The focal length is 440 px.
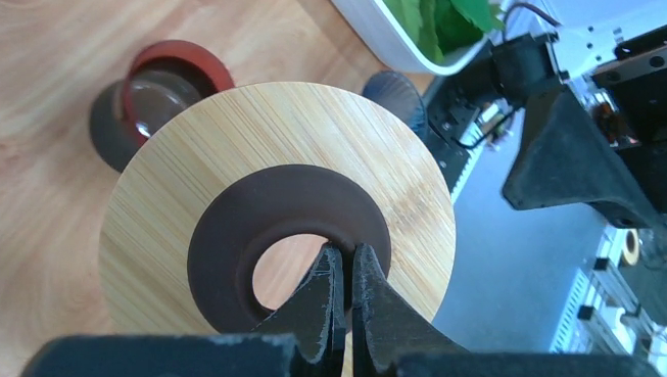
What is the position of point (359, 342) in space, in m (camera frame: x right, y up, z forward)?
(0.004, -0.025, 0.071)

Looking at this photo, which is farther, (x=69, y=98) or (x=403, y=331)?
(x=69, y=98)

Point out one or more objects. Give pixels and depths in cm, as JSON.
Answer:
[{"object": "brown pot", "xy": [152, 105], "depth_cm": 30.0}, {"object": "round bamboo disc", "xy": [217, 155], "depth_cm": 13.9}]

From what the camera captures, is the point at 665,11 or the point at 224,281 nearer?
the point at 224,281

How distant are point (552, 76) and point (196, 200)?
507mm

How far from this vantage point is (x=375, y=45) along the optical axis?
21.03 inches

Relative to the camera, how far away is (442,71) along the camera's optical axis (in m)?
0.512

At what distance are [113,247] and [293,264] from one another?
0.344 metres

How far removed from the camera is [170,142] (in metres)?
0.137

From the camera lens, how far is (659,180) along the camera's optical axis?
0.223 m

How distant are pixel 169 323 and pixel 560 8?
2.952ft

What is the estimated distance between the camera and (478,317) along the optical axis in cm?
62.9

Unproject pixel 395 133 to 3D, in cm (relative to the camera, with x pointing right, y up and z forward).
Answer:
(2.1, 1.8, 14.8)

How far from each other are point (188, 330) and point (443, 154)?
51.5 cm

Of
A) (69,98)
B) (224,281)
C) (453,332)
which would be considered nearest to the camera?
(224,281)

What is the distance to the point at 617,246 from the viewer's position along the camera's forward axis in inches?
34.95

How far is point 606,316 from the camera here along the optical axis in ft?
2.740

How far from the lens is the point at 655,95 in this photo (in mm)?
206
